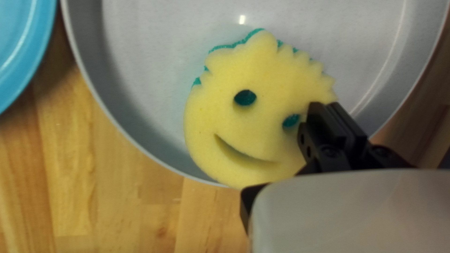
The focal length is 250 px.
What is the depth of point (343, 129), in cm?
12.2
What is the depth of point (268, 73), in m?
0.144
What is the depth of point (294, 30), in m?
0.181
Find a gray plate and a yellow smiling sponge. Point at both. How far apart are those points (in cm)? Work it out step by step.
Gray plate: at (143, 40), depth: about 16.1 cm
Yellow smiling sponge: at (260, 83), depth: about 14.6 cm
Gap in the image plane: about 7.9 cm
Depth gap = 16.1 - 14.6 = 1.5 cm
Straight-line distance = sqrt(gap in the image plane^2 + depth gap^2) = sqrt(7.9^2 + 1.5^2) = 8.0 cm
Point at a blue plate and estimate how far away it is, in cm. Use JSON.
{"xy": [27, 15], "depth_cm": 14.1}
